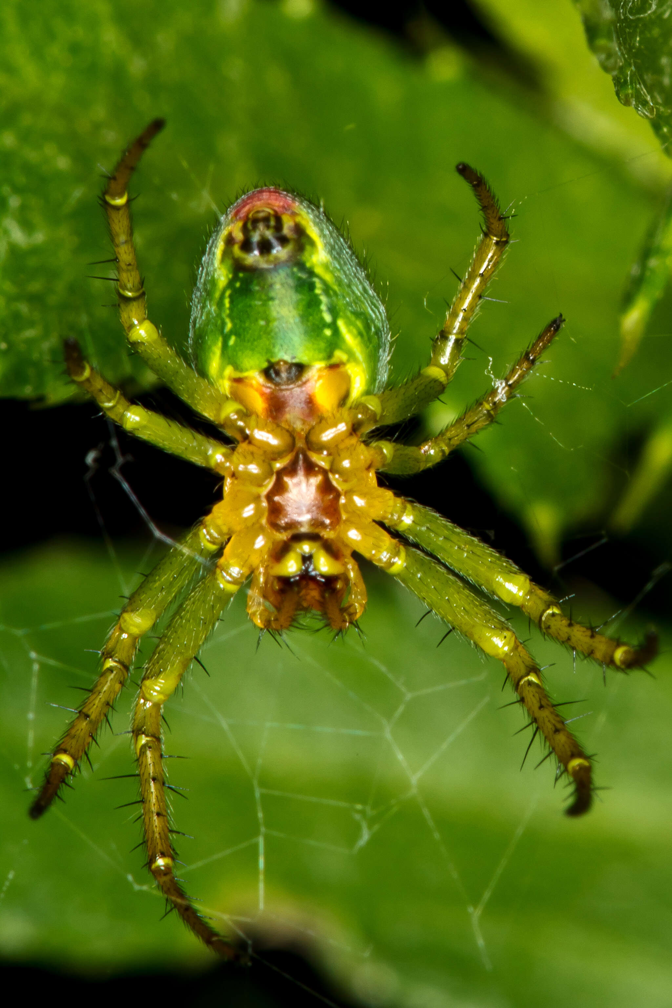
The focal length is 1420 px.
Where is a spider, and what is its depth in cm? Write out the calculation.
Pixel: (302, 476)
Opposite edges: (242, 954), (284, 192)
Span in pixels = √((284 - 242)² + (954 - 192)²) = 763 px
Physical span ≈ 1.0 cm
Distance = focal length · physical span / span in pixels = 1420 · 1.0 / 763 = 1.9 cm
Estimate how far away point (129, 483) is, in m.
0.023
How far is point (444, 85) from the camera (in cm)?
2.2
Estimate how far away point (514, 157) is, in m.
0.022
